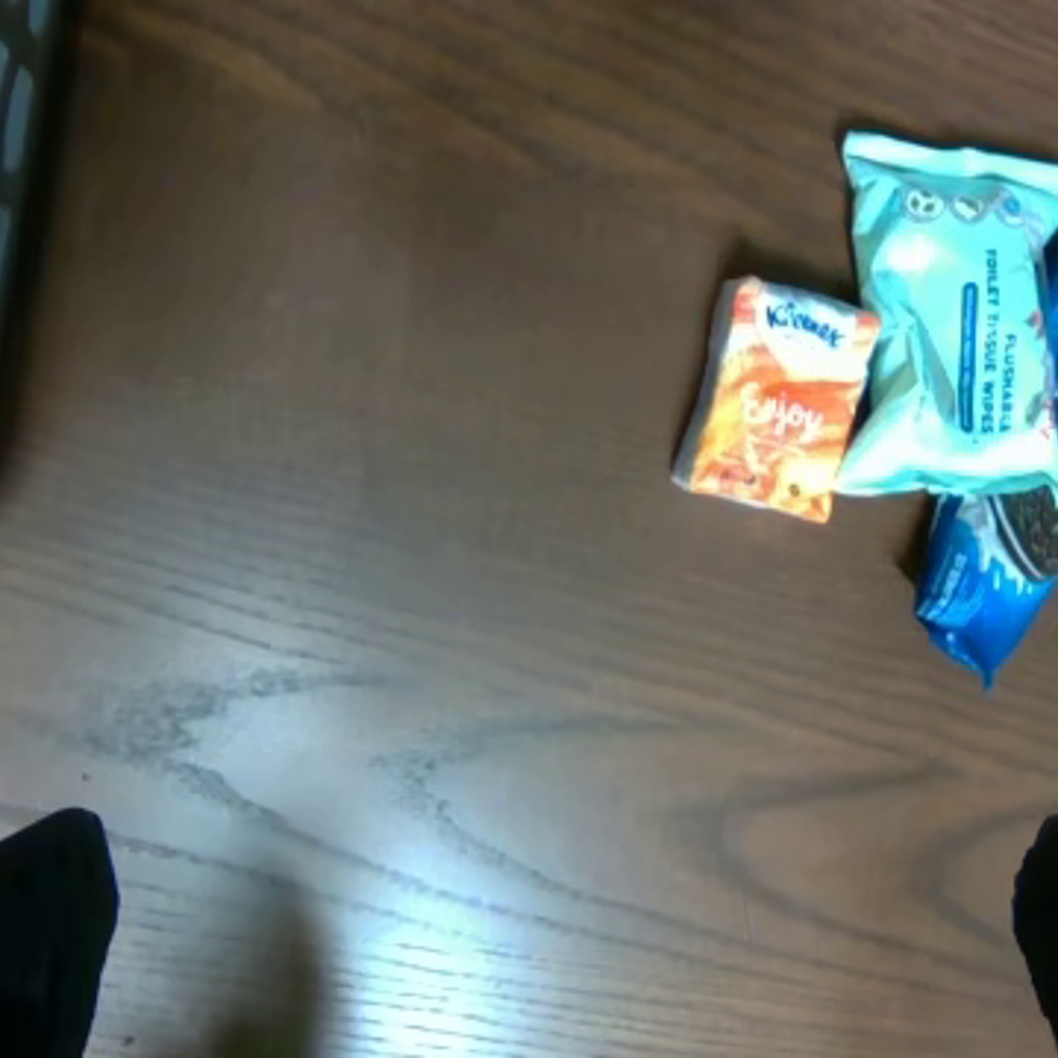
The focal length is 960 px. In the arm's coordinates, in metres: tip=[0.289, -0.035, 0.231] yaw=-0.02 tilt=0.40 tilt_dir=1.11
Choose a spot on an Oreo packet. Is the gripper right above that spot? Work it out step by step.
Oreo packet: pixel (1006, 539)
Going straight down, the gripper lands at: (432, 559)
Error right in the image ≈ 0.198 m
Error up in the image ≈ 0.010 m
Image right, in the arm's axes = (cos(yaw), sin(yaw)) = (cos(-0.02), sin(-0.02)) = (1.000, -0.020)
Image up, in the arm's axes = (-sin(yaw), cos(yaw)) = (0.020, 1.000)
Move = error right × image right + error up × image up = 0.198 × (1.000, -0.020) + 0.010 × (0.020, 1.000) = (0.198, 0.006) m
Goal = tip + move = (0.289, -0.035) + (0.198, 0.006) = (0.487, -0.029) m
Length of the move = √(0.198² + 0.006²) = 0.198 m
Lined up (within 0.02 m)? 0.198 ≥ 0.02, so no
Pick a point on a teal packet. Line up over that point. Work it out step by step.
Teal packet: pixel (959, 210)
Going straight down, the gripper lands at: (432, 559)
Error right in the image ≈ 0.168 m
Error up in the image ≈ 0.118 m
Image right, in the arm's axes = (cos(yaw), sin(yaw)) = (cos(-0.02), sin(-0.02)) = (1.000, -0.020)
Image up, in the arm's axes = (-sin(yaw), cos(yaw)) = (0.020, 1.000)
Move = error right × image right + error up × image up = 0.168 × (1.000, -0.020) + 0.118 × (0.020, 1.000) = (0.170, 0.115) m
Goal = tip + move = (0.289, -0.035) + (0.170, 0.115) = (0.459, 0.080) m
Length of the move = √(0.170² + 0.115²) = 0.205 m
Lined up before the move (within 0.02 m)? 0.205 ≥ 0.02, so no
